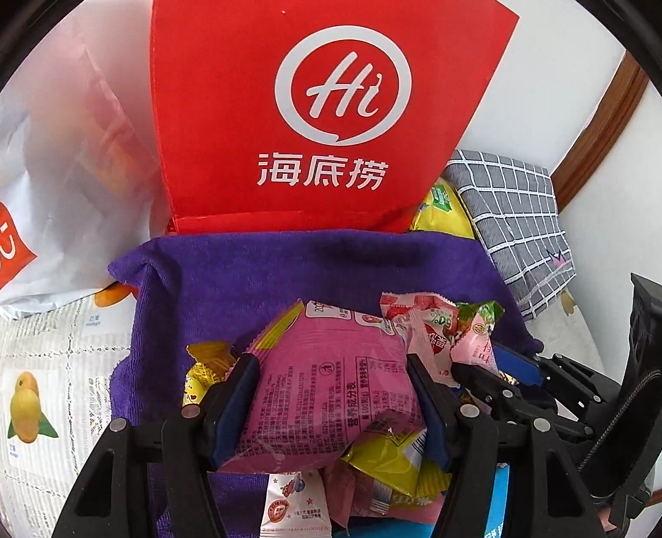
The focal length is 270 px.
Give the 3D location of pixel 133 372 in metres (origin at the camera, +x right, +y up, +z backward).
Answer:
(-0.116, -0.058, -0.116)

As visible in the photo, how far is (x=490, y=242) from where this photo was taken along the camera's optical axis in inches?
10.35

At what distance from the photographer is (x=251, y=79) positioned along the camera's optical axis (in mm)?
114

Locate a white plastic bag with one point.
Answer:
(52,171)

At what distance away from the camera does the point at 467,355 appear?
0.16 meters

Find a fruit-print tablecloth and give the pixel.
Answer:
(43, 379)

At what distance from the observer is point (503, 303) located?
23.6 centimetres

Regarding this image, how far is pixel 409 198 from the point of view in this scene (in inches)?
9.01

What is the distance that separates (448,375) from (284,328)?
117 mm

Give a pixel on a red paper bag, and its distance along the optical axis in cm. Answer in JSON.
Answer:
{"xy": [325, 119], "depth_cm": 14.8}

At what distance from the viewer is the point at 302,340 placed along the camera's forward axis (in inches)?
4.22

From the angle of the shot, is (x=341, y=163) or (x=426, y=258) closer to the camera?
(x=341, y=163)

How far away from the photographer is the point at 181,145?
0.13 m

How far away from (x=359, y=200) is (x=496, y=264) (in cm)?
17.5

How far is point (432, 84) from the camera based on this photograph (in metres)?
0.14

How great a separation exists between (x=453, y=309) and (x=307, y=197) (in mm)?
143

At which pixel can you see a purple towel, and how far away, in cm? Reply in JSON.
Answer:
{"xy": [255, 283], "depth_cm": 20.8}

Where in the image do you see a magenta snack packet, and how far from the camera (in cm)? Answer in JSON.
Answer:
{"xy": [330, 391], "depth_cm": 8.5}

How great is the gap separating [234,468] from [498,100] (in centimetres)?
45.3

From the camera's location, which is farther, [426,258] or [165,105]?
[426,258]

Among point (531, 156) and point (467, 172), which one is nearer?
point (467, 172)

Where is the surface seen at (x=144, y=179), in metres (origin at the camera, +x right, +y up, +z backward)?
(-0.149, 0.075, -0.167)
